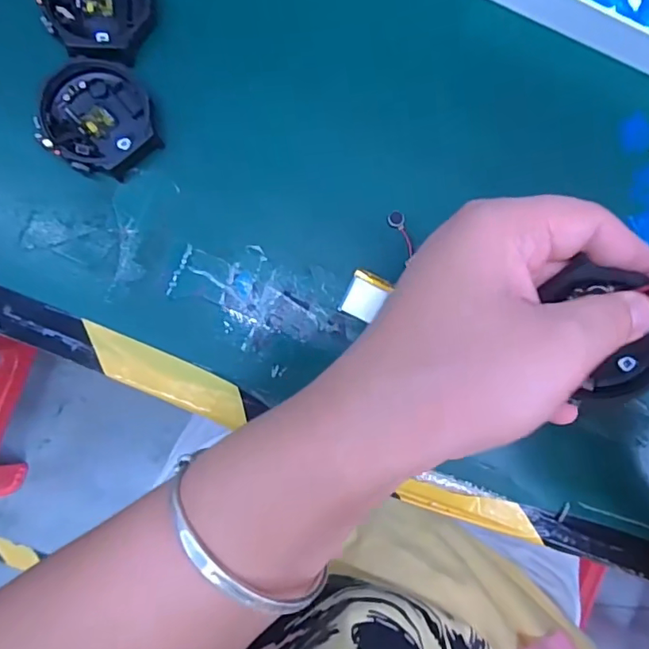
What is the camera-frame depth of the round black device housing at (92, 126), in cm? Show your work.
Edge pixels: (36, 120), (157, 121)
Actual size across the view: about 5.5 cm
Apparent size = sqrt((157 - 36)^2 + (121 - 120)^2) = 121 px
Focal length: about 520 px
Depth = focal length * actual size / apparent size = 520 * 5.5 / 121 = 23.6 cm
